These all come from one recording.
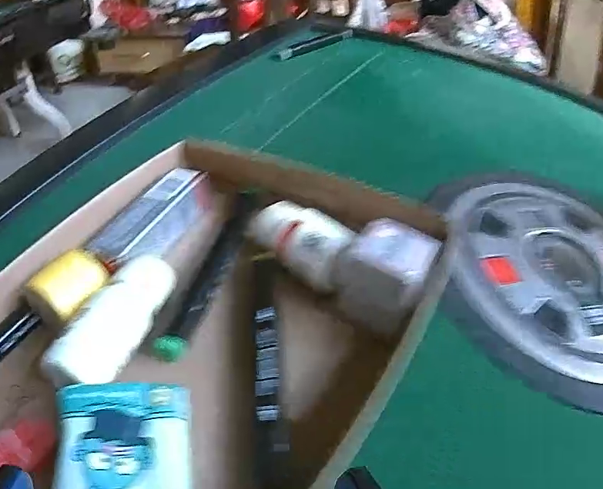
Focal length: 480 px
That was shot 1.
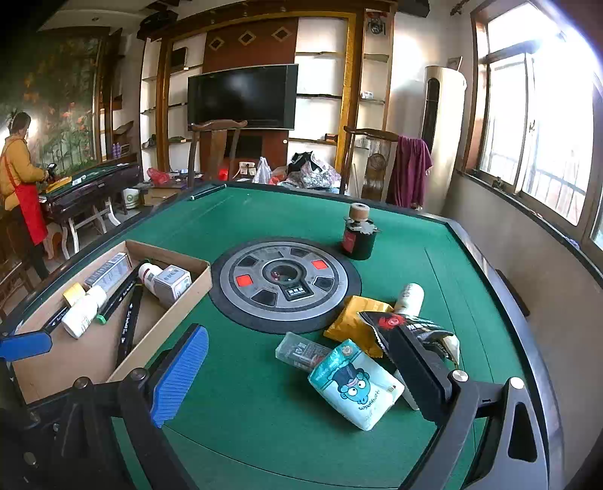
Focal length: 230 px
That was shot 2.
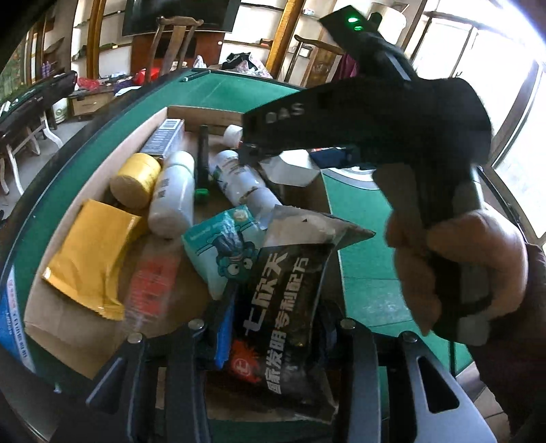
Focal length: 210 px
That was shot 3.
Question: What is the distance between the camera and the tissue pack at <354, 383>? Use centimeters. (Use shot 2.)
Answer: 17.7

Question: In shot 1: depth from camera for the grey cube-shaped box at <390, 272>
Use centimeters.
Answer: 21.7

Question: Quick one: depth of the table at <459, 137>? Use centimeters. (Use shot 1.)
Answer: 43.4

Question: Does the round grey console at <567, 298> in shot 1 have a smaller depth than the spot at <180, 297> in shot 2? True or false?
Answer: False.

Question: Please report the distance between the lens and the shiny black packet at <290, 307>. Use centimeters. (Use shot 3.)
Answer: 8.8

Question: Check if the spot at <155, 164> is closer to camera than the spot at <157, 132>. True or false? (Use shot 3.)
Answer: True.

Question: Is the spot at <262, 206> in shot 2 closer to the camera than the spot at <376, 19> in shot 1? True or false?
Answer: True.

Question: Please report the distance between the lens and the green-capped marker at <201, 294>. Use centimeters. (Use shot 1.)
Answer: 24.2

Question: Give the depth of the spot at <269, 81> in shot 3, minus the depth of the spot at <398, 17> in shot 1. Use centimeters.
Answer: -133.9

